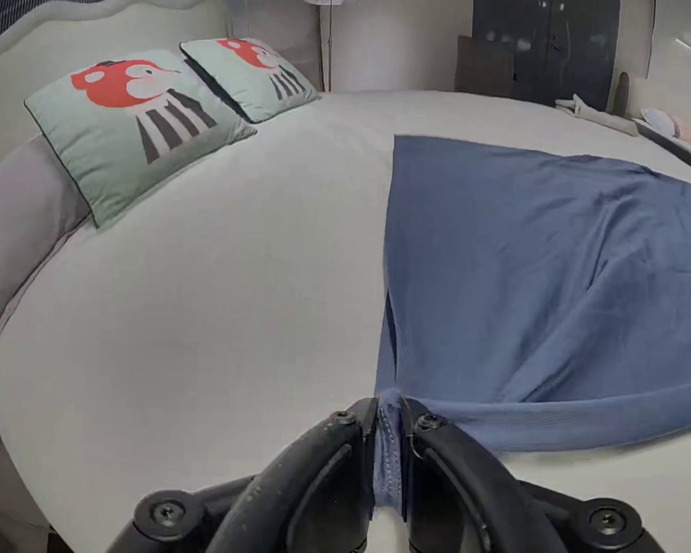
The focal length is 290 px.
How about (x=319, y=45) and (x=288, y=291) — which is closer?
(x=288, y=291)

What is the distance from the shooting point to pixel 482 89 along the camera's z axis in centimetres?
144.0

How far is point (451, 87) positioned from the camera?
2.14 metres

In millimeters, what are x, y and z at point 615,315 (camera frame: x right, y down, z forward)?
(198, 30, 150)

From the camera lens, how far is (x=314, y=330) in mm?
181

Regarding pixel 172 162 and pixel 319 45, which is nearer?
pixel 172 162

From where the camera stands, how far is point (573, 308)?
0.16 metres

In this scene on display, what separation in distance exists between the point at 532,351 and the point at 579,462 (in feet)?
0.26

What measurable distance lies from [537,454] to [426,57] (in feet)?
9.29

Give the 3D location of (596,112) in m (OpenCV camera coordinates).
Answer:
(0.905, -0.639, 0.689)

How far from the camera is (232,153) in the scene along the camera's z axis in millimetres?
510

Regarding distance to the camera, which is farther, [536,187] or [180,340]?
[536,187]

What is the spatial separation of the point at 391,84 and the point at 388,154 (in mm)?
2434

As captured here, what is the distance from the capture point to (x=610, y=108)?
1.69m

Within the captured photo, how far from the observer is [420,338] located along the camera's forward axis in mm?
174

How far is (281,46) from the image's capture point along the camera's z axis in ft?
5.38

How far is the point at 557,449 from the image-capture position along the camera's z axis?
4.46 inches

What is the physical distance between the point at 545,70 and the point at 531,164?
270.7 cm

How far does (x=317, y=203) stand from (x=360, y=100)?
2.527 feet

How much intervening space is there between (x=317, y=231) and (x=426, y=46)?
2.68 m

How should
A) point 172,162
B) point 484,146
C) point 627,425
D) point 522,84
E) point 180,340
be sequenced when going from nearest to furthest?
point 627,425 < point 180,340 < point 484,146 < point 172,162 < point 522,84

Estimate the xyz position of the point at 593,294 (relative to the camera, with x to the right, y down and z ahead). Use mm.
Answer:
(184, 13, 163)

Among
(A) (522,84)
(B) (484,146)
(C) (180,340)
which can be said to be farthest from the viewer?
(A) (522,84)
